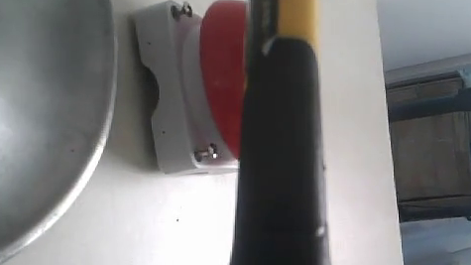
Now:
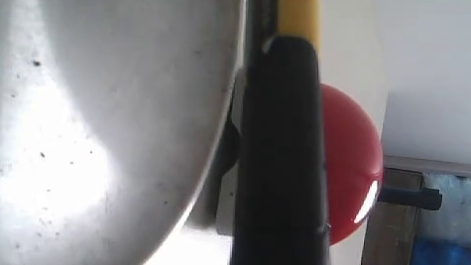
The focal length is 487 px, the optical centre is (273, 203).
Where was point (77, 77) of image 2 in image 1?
out of view
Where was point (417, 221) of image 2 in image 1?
[469, 127]
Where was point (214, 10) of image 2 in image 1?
out of view
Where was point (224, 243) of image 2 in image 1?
[186, 183]
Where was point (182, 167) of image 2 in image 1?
[83, 115]
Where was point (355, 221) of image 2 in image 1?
hidden
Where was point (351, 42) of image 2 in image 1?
out of view
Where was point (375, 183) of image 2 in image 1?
hidden
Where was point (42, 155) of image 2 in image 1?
out of view
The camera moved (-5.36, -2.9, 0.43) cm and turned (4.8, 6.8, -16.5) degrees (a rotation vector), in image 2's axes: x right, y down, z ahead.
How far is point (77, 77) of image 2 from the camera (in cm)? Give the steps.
In image 1: out of view, so can't triangulate
Depth by eye ≈ 14.1 cm
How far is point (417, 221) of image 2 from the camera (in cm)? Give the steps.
In image 1: (469, 127)
Lens distortion: small
Corrected for the turn = (469, 127) rotated by (-4.8, -6.8, 16.5) degrees = (412, 218)
Disparity in x = 412 − 417 = -5 px, too small to triangulate
Depth by eye ≈ 377.4 cm
